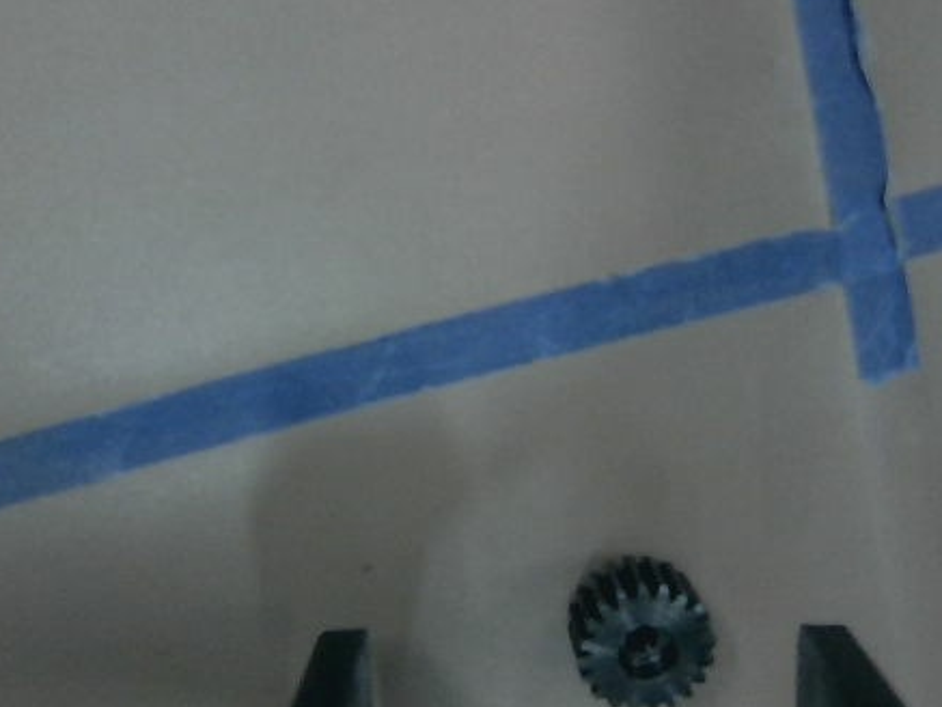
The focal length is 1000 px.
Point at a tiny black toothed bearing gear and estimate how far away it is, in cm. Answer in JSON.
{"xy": [639, 621], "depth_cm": 15.5}
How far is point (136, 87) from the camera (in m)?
0.142
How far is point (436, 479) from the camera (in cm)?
15.6
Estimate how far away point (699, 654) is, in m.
0.157
